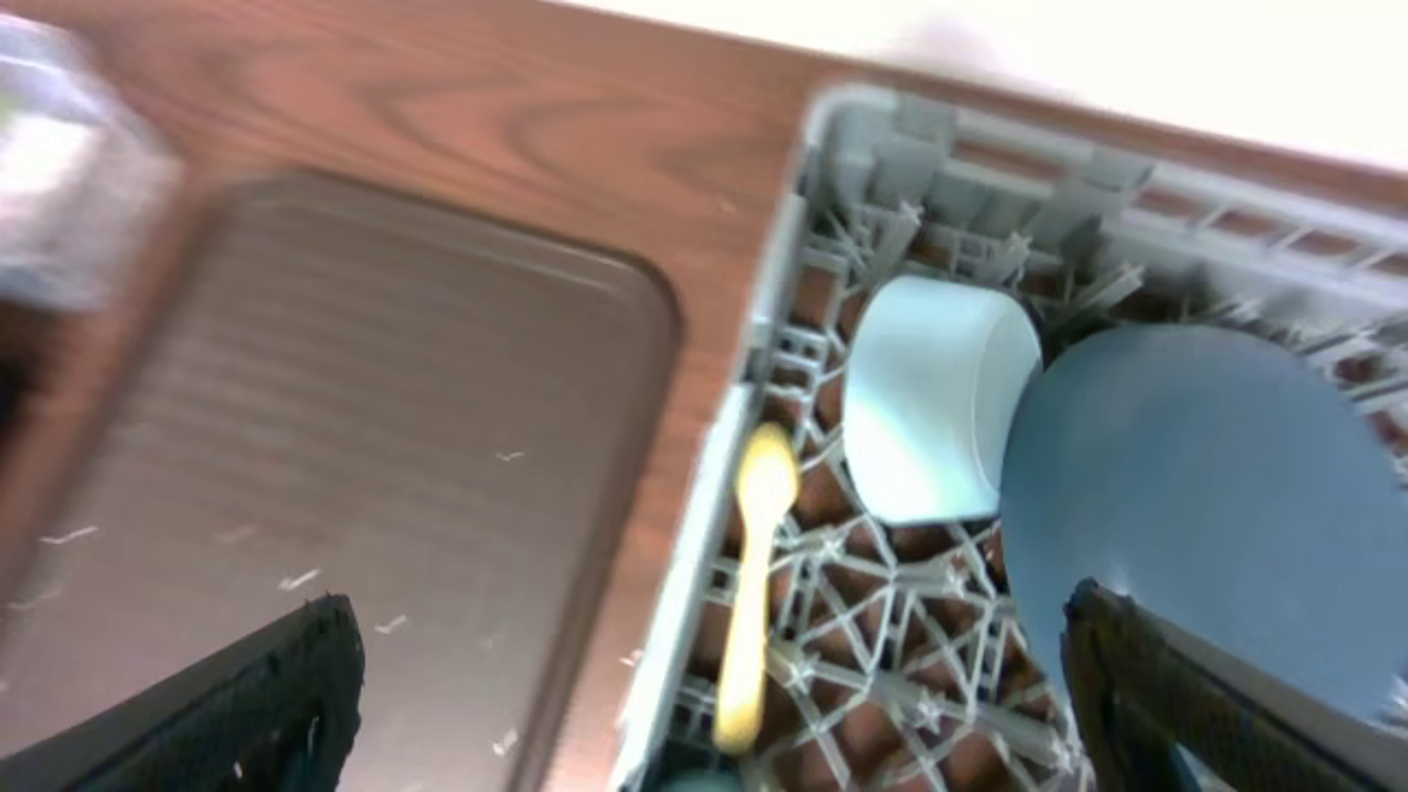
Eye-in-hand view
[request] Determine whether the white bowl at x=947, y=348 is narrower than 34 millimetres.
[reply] no
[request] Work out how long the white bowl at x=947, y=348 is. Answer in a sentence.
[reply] It comes to about 104 millimetres.
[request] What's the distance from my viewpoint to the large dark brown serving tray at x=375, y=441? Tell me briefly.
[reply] 399 millimetres.
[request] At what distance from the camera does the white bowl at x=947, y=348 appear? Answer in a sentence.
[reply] It's 294 millimetres away.
